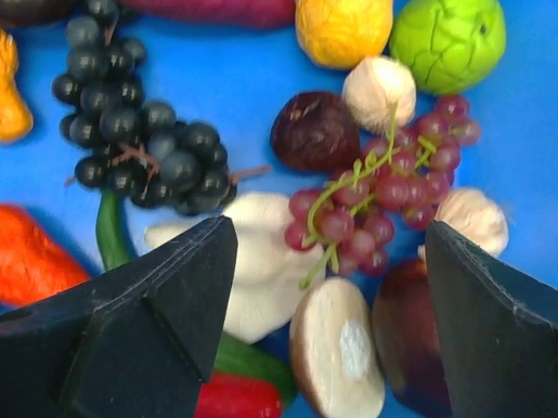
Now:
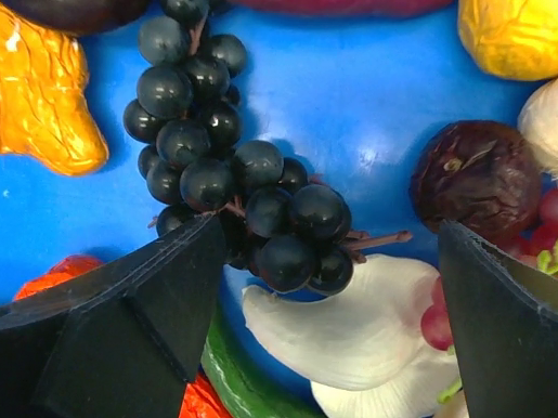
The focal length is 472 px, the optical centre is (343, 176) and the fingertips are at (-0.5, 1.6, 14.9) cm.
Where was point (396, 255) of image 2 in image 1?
[263, 190]
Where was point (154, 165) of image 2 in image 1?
[75, 121]
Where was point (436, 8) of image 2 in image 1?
[281, 24]
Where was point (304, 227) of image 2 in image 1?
[192, 147]
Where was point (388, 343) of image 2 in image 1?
[261, 258]
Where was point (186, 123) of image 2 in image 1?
[103, 86]
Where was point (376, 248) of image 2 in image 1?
[247, 179]
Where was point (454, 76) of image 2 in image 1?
[295, 67]
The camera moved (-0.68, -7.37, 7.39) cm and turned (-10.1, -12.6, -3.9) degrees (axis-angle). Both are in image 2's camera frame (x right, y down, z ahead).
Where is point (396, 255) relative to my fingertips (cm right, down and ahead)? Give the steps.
In image 1: (263, 190)
Lens distortion: small
Corrected for the turn = (263, 190) rotated by (10.1, 12.6, 3.9) degrees = (370, 104)
Shift in y = 104 − 255 = -151 px
Pixels from centre = 104 − 176 = -72 px
Depth = (focal length × move down − pixels from centre × move ahead) ÷ shift = (472 × (-7.37) − (-72) × 7.39) ÷ (-151) = (-3478.64 − (-532.08)) ÷ (-151) = -2946.56 ÷ (-151) = 19.5 cm
Right of the camera = (x − centre x) × depth ÷ focal length = (396 − 343) × 19.5 ÷ 472 = 2.2 cm
Down from the camera = (y − centre y) × depth ÷ focal length = (255 − 176) × 19.5 ÷ 472 = 3.3 cm
From the fingertips = (right, down, depth) − fingertips = (2.2, 3.3, 19.5) − (-0.5, 1.6, 14.9) = (2.7, 1.7, 4.6) cm
Between the fingers? no
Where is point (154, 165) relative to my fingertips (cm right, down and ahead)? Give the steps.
In image 1: (75, 121)
Lens distortion: small
Corrected for the turn = (75, 121) rotated by (10.1, 12.6, 3.9) degrees = (198, 29)
Shift in y = 29 − 165 = -136 px
Pixels from centre = 29 − 176 = -147 px
Depth = (focal length × move down − pixels from centre × move ahead) ÷ shift = (472 × (-7.37) − (-147) × 7.39) ÷ (-136) = (-3478.64 − (-1086.33)) ÷ (-136) = -2392.31 ÷ (-136) = 17.6 cm
Right of the camera = (x − centre x) × depth ÷ focal length = (154 − 343) × 17.6 ÷ 472 = -7.0 cm
Down from the camera = (y − centre y) × depth ÷ focal length = (165 − 176) × 17.6 ÷ 472 = -0.4 cm
From the fingertips = (right, down, depth) − fingertips = (-7.0, -0.4, 17.6) − (-0.5, 1.6, 14.9) = (-6.5, -2.0, 2.7) cm
Between the fingers? no
